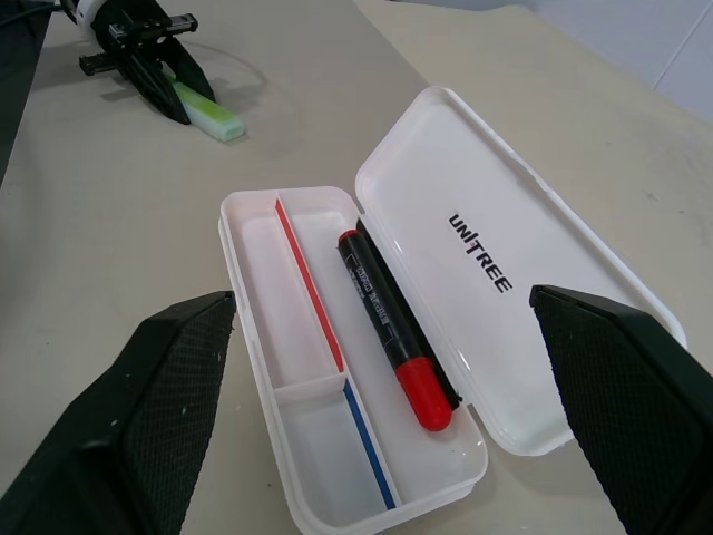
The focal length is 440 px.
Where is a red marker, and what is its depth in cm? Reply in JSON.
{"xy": [412, 367], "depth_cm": 21.4}
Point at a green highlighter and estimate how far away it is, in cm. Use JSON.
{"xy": [212, 117], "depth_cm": 33.9}
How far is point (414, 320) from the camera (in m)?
0.232
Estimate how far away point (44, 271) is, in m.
0.237
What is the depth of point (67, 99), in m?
0.345
